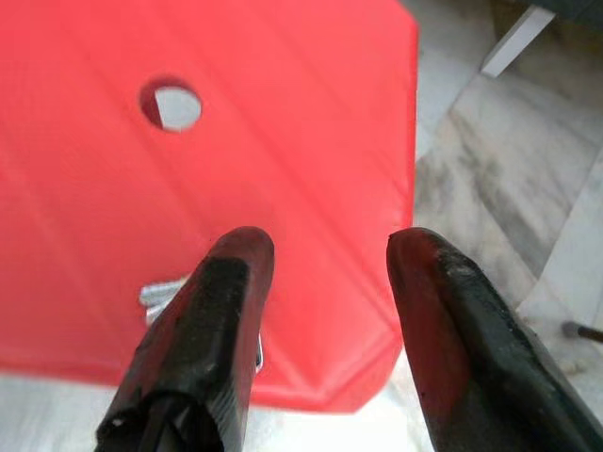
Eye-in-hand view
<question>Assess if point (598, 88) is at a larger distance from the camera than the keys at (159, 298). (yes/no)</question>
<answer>yes</answer>
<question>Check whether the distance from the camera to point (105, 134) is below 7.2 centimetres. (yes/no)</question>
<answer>no</answer>
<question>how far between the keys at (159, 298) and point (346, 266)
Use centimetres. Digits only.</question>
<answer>7.7</answer>
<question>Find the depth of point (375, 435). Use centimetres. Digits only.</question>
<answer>54.6</answer>
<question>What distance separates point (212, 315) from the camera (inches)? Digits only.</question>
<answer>2.4</answer>
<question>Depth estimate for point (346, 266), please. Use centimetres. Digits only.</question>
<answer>16.5</answer>
